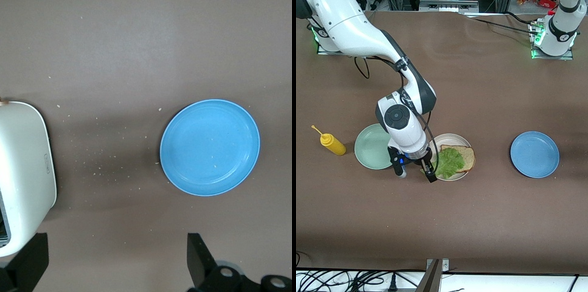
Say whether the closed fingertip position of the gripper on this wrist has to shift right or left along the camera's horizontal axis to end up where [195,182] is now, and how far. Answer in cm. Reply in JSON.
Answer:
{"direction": "right", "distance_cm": 12.3}

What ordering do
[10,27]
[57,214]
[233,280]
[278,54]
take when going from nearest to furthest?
[233,280] → [10,27] → [278,54] → [57,214]

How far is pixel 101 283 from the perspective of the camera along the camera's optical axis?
56.7cm

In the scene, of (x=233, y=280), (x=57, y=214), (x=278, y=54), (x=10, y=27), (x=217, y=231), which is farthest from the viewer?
(x=217, y=231)

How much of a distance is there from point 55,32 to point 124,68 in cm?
14.0

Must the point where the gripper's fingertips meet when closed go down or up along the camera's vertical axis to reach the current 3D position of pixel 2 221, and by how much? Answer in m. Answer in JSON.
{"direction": "down", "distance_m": 0.056}

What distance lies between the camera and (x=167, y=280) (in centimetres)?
57.8

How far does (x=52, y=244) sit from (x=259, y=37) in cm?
60.9

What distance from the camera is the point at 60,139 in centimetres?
46.7

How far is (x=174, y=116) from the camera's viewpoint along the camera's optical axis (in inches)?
18.55

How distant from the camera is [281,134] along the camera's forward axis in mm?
498

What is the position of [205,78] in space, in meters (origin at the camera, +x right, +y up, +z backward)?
(0.113, 0.129, -0.457)

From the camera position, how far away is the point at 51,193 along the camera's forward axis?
1.491 ft

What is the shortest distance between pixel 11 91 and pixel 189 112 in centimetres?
34.4

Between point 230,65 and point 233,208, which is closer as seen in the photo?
point 230,65

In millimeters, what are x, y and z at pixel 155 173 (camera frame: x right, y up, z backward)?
(19, -59, -501)

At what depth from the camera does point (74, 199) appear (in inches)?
19.83

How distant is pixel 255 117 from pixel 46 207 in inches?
17.53

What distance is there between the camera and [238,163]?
0.497 meters

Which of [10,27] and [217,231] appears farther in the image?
[217,231]

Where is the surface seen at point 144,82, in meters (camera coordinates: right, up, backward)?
(-0.003, 0.121, -0.450)

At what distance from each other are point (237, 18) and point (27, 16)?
0.375 metres

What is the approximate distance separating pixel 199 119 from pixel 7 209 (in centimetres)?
36.4

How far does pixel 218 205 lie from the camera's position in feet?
1.743

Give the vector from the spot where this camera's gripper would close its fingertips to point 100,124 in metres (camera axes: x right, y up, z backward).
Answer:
(-0.071, 0.106, -0.302)

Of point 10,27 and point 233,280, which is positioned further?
point 10,27

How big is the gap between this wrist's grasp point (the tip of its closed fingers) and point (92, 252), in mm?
435
